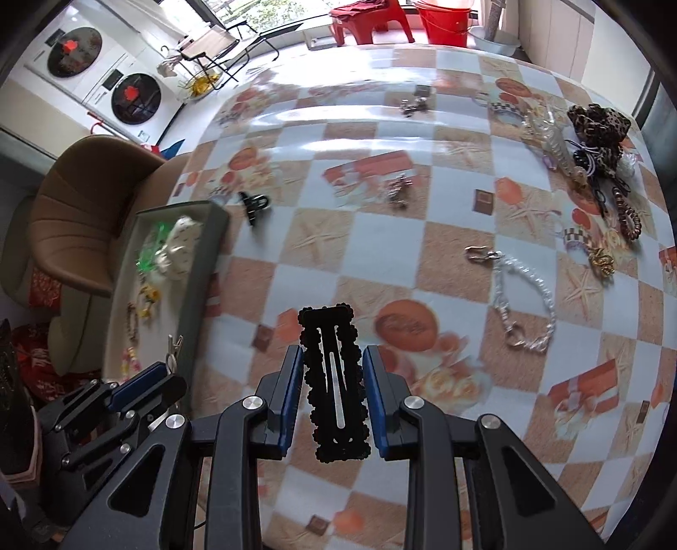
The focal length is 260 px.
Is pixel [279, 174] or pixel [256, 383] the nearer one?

pixel [256, 383]

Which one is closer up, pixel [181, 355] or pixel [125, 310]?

pixel [181, 355]

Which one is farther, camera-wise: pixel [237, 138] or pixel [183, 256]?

pixel [237, 138]

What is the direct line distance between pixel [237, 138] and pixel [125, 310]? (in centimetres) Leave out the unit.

33

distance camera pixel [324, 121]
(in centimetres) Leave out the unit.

28

